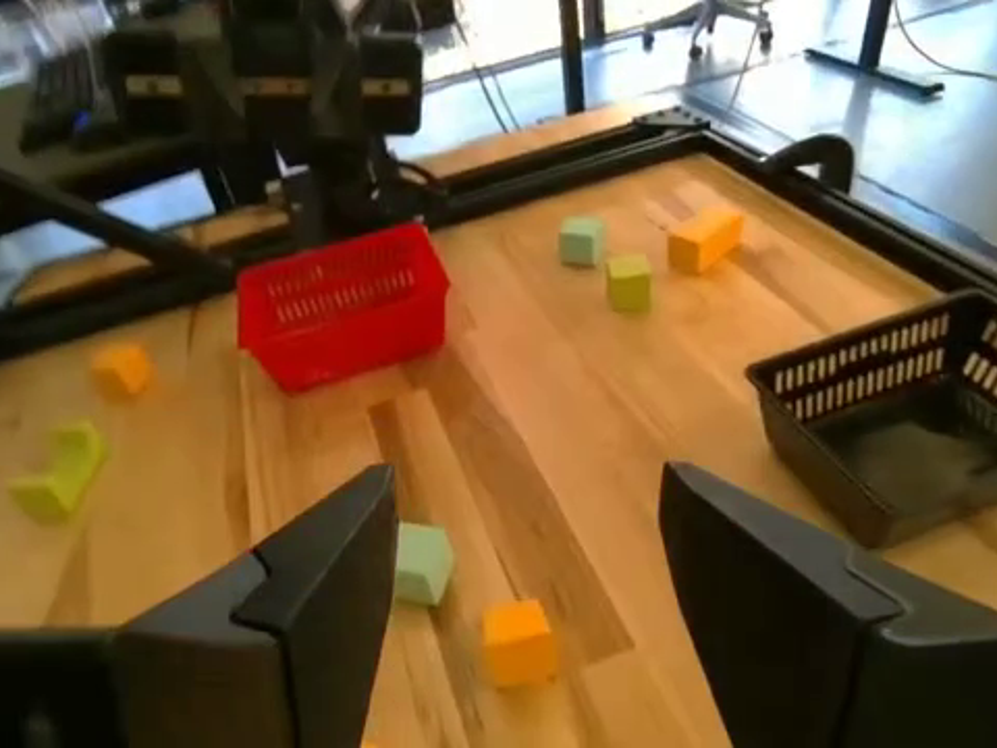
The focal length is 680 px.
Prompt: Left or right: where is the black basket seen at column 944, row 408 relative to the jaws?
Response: right

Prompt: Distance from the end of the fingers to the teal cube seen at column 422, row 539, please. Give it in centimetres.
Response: Around 26.0 centimetres to the teal cube seen at column 422, row 539.

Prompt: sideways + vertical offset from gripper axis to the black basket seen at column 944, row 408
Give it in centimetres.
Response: In the gripper's own frame, pointing the fingers straight at the black basket seen at column 944, row 408 calls for a shift of 26.6 centimetres to the right and 10.1 centimetres down.

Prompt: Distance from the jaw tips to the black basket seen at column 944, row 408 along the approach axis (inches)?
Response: The black basket seen at column 944, row 408 is 10.6 inches ahead.

